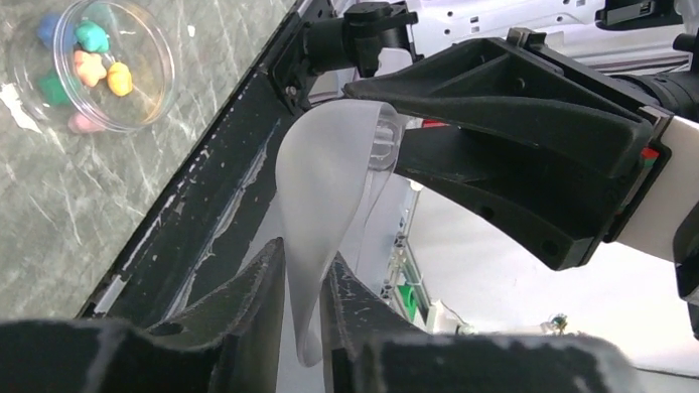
[request] How wide is the small jar, so I know how far to open the claw? Answer in inches.
[reply] 3.3
[request] I want to know how far the small jar is from the camera. Answer in inches.
[reply] 11.4
